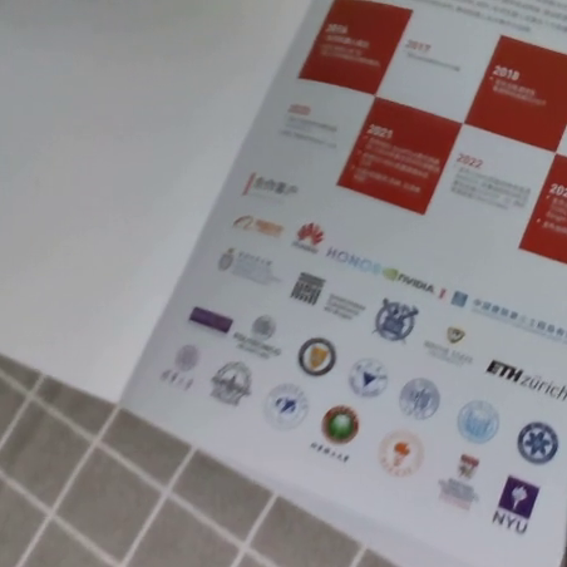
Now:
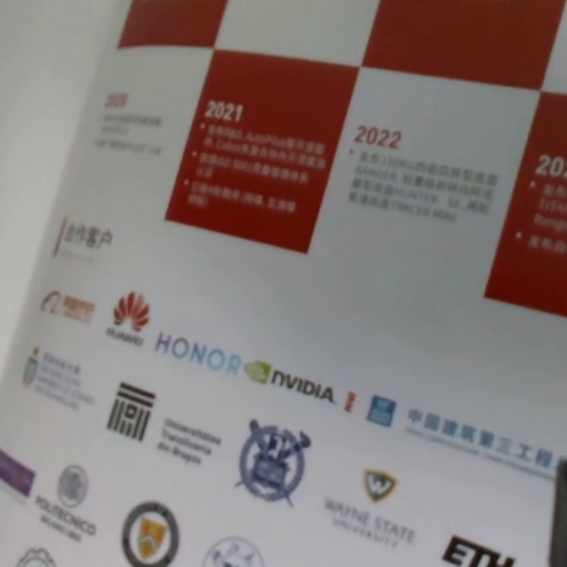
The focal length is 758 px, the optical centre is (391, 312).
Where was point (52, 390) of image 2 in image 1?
[249, 274]
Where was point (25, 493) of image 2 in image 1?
[225, 331]
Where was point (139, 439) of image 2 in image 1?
[312, 304]
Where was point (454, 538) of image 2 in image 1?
[493, 361]
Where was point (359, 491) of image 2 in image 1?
[444, 337]
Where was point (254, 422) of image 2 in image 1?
[385, 299]
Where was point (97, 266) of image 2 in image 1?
[284, 206]
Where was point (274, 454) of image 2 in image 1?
[396, 317]
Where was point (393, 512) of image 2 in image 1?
[461, 348]
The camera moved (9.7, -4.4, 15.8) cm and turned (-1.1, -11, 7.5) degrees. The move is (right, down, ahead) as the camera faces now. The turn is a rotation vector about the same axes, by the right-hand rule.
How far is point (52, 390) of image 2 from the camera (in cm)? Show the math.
Match in image 1: (249, 274)
Lens distortion: small
Corrected for the turn = (249, 274) rotated by (1.1, 11, -7.5) degrees = (391, 269)
Disparity in x = 391 − 52 = 339 px
Pixels from centre = 391 − 391 = 0 px
Depth = (focal length × move right − pixels from centre × move ahead) ÷ disparity = (758 × 9.7 − 0 × 15.8) ÷ 339 = (7352.6 − 0) ÷ 339 = 7352.6 ÷ 339 = 21.7 cm
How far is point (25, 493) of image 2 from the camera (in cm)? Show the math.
Match in image 1: (225, 331)
Lens distortion: small
Corrected for the turn = (225, 331) rotated by (1.1, 11, -7.5) degrees = (376, 328)
Disparity in x = 376 − 25 = 351 px
Pixels from centre = 376 − 391 = -15 px
Depth = (focal length × move right − pixels from centre × move ahead) ÷ disparity = (758 × 9.7 − (-15) × 15.8) ÷ 351 = (7352.6 − (-237)) ÷ 351 = 7589.6 ÷ 351 = 21.6 cm
